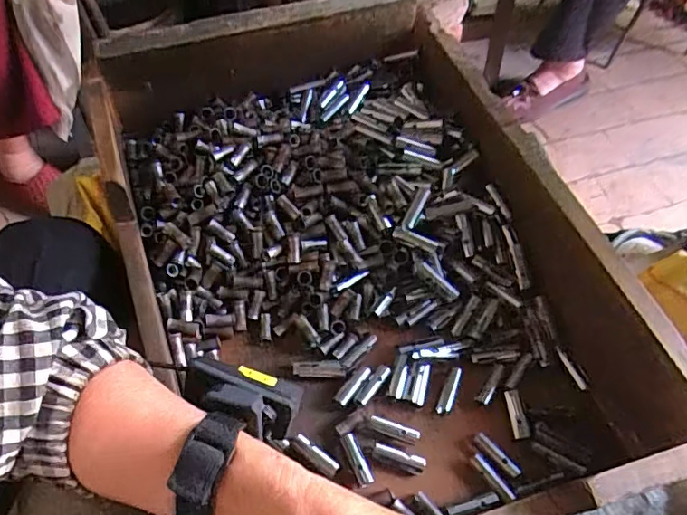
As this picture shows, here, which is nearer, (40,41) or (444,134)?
(444,134)

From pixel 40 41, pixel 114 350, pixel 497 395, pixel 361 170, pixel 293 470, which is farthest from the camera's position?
pixel 40 41

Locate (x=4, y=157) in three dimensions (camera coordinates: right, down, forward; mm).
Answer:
(-657, -196, 986)

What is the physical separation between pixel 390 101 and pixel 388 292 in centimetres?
19.2

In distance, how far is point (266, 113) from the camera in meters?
0.51

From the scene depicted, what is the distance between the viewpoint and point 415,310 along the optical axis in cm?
45.2

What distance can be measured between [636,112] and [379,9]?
107.9 cm

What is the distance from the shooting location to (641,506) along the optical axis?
405mm

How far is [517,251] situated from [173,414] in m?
0.31

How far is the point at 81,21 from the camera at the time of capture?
2.793 feet

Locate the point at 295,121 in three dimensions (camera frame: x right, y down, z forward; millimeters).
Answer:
(-46, -124, 506)

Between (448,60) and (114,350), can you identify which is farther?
(448,60)

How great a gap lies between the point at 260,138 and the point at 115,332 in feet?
0.75

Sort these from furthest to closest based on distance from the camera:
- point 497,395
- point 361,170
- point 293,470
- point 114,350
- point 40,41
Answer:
point 40,41
point 361,170
point 497,395
point 114,350
point 293,470

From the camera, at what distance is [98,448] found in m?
0.27

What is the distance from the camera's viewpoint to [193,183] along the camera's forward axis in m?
0.45

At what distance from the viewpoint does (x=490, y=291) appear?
0.46 metres

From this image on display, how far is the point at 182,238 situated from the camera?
428mm

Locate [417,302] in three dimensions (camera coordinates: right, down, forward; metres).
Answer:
(0.059, 0.038, 0.452)

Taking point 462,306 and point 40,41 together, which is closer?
point 462,306

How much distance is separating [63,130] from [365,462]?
0.86m

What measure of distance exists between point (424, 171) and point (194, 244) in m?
0.21

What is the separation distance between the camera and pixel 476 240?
46.5cm
